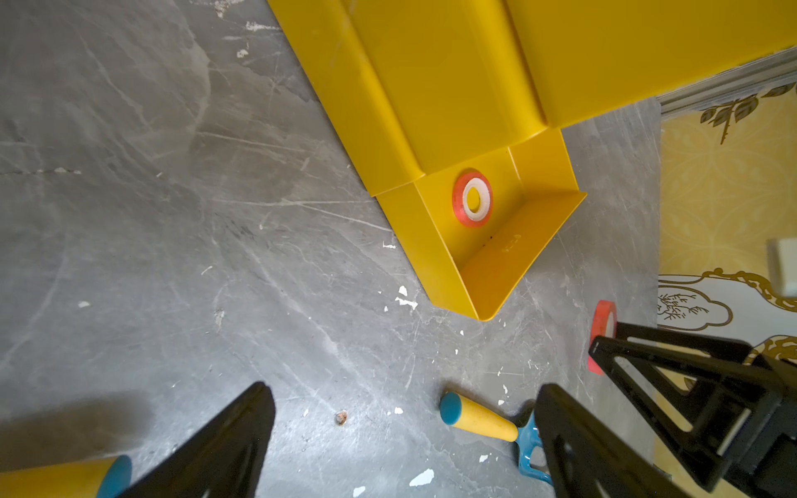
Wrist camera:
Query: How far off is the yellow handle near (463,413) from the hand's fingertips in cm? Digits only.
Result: 18.7
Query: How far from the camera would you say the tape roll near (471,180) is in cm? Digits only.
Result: 28.0
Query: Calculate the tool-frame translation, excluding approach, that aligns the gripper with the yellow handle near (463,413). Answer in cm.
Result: right 5.6; down 15.2
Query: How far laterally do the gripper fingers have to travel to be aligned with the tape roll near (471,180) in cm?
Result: right 7.2
